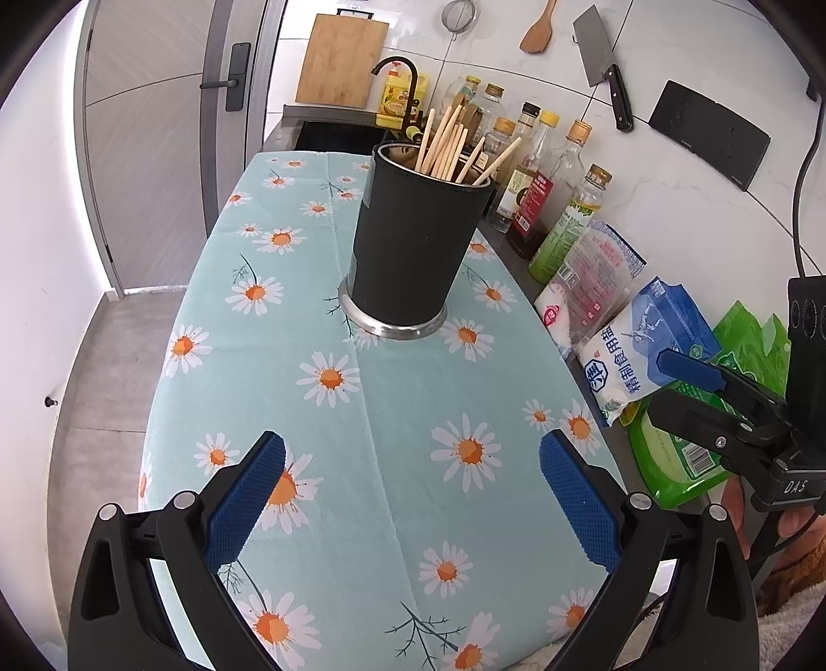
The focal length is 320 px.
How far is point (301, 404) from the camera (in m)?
0.245
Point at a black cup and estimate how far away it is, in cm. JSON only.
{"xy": [417, 222], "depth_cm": 23.1}
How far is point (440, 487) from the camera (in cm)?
23.1
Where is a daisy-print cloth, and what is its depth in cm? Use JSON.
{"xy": [411, 527], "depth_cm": 20.5}
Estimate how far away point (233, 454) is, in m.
0.201
